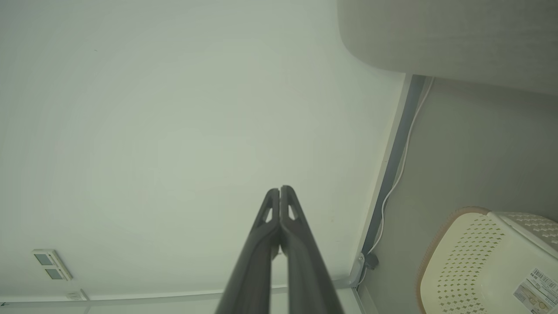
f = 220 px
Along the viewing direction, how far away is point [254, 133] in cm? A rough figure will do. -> ~65 centimeters.
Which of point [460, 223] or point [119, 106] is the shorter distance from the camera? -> Point [460, 223].
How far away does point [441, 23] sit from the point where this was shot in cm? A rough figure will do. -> ~18 centimeters.
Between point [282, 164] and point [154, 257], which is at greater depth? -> Point [154, 257].
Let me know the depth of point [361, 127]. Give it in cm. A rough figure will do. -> ~69 centimeters.
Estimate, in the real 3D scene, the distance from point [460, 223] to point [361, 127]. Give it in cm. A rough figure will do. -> ~40 centimeters.
